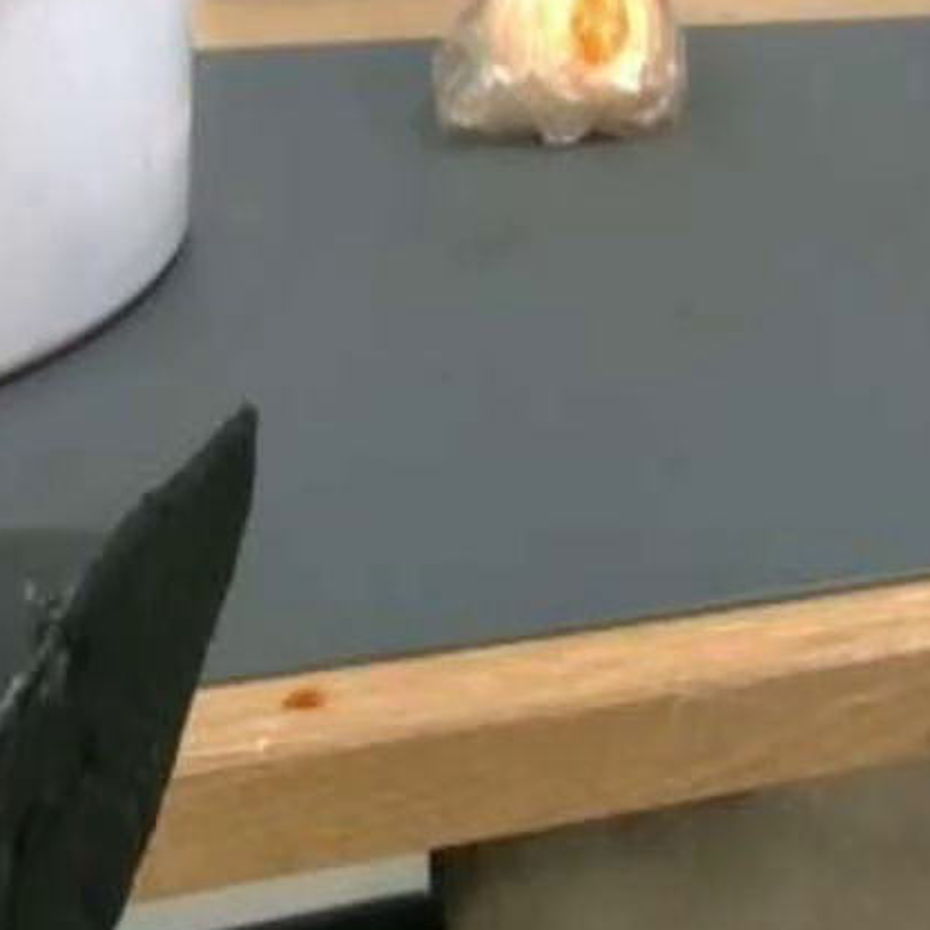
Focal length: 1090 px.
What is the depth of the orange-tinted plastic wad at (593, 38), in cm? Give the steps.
Actual size ≈ 9.1 cm
Endpoints: (460, 18), (683, 52)
Size in pixels = sqrt((683 - 460)^2 + (52 - 18)^2) = 226 px
Distance from the camera = focal length * actual size / size in pixels = 1090 * 9.1 / 226 = 43.9 cm
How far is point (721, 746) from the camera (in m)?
0.23
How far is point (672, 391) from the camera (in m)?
0.30
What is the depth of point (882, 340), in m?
0.32
